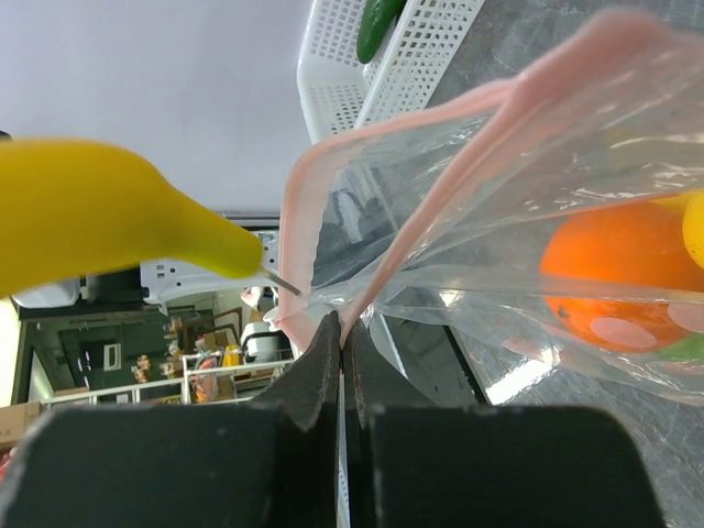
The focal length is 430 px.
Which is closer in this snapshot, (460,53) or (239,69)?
(460,53)

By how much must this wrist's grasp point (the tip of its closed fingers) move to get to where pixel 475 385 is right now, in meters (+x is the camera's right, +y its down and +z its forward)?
(0.147, 0.118, 0.344)

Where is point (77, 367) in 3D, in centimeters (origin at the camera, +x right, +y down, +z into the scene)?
(-246.2, 92.9, 384.8)

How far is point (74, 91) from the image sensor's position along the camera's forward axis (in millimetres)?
621

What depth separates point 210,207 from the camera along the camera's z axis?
894mm

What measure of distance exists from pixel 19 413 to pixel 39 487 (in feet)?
13.703

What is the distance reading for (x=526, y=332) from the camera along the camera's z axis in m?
0.421

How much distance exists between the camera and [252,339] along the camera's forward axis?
3285mm

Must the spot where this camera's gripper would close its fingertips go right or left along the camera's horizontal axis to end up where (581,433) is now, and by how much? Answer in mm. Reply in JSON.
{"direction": "right", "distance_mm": 19}

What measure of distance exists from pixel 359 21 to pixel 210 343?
3.973 m

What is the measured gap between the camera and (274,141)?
2.636 feet

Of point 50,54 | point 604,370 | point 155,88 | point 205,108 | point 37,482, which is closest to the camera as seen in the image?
point 37,482

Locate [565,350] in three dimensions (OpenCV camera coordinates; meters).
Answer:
(0.193, 0.076, 0.381)

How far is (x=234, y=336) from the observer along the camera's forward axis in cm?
428.7

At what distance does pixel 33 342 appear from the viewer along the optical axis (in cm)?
379.6

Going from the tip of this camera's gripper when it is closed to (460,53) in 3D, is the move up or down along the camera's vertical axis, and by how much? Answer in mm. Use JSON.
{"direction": "up", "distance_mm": 261}

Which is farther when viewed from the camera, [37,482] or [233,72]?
[233,72]

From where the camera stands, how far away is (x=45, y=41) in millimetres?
558

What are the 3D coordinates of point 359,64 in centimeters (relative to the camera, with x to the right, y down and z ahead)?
(1.5, -32.0, 68.1)

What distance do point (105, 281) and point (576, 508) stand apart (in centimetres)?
55.5

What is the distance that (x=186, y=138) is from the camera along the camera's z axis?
0.740 m

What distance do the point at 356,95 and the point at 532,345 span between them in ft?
1.515

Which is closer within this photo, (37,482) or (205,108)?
(37,482)

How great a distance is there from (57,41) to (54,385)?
4.113 metres

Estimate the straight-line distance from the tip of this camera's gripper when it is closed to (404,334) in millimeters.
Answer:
486

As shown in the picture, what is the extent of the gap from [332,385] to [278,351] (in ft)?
11.054

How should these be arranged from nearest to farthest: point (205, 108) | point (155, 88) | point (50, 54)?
point (50, 54), point (155, 88), point (205, 108)
